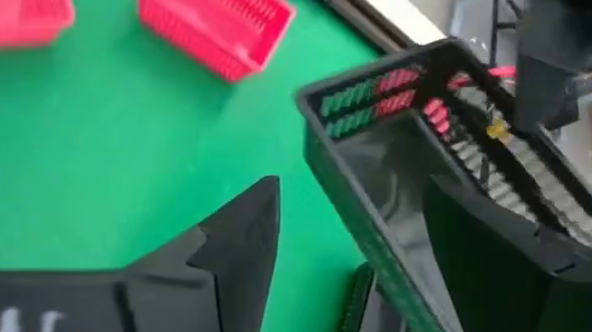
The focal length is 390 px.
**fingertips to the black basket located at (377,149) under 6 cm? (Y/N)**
N

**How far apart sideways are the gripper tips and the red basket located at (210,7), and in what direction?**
My estimate is 13.3 cm left.

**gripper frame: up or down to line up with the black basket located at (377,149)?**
It's down.

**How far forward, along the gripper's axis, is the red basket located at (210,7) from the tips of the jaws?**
Roughly 39.1 cm.

